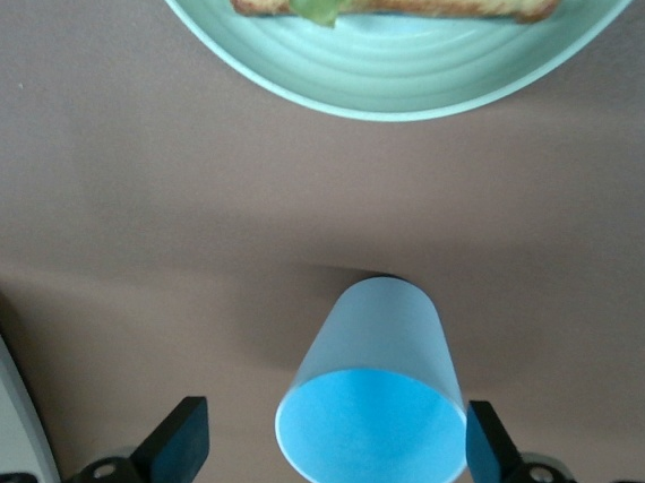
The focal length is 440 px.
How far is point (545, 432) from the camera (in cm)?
26.8
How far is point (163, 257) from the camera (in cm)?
23.9
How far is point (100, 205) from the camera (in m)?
0.228
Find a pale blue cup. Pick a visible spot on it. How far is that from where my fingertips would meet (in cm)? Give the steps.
Where the fingertips would meet: at (338, 424), depth: about 16.4 cm
Pale blue cup: at (370, 414), depth: about 22.3 cm
Ahead = object depth - fingertip depth = 22.3 - 16.4 = 5.9 cm
Right of the fingertips: about 1.3 cm
Down from the fingertips: about 1.7 cm
Total distance = sqrt(ahead^2 + right^2 + down^2) = sqrt(5.9^2 + 1.3^2 + 1.7^2) = 6.3 cm
